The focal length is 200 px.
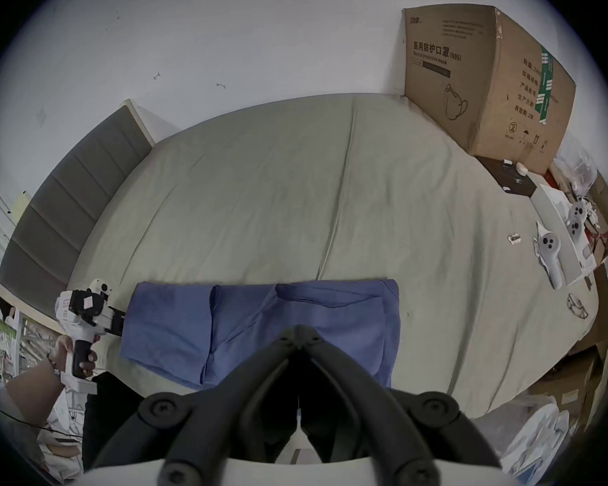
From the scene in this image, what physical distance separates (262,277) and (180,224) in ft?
0.885

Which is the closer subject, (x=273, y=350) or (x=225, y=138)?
(x=273, y=350)

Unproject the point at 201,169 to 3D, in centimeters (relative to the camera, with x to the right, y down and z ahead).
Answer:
(-31.4, -22.8, 52.8)

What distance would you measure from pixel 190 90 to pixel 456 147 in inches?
48.37

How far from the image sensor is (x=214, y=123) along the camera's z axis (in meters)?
0.794

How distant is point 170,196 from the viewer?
0.482 metres

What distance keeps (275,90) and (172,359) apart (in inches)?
43.84

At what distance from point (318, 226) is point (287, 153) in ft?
0.877

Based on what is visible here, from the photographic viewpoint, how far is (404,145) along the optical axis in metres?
0.455

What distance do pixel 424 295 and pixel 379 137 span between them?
45.0cm

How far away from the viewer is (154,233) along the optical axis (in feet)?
1.333

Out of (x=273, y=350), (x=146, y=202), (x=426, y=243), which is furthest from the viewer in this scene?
(x=146, y=202)

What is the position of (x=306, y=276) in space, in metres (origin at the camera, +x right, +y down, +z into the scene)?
(0.003, 0.050, 0.288)

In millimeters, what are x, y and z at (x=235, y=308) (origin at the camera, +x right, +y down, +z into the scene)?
(-100, 97, 267)

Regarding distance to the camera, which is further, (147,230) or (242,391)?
(147,230)

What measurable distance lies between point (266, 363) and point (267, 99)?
1.119 m

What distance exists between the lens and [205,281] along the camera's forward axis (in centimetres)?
30.7

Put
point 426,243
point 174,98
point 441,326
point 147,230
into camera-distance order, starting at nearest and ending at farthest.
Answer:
point 441,326
point 426,243
point 147,230
point 174,98

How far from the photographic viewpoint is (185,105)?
0.797 meters

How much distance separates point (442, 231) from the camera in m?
0.295

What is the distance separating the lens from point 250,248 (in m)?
0.331

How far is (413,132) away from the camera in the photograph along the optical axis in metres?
0.496

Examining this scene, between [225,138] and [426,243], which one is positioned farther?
[225,138]
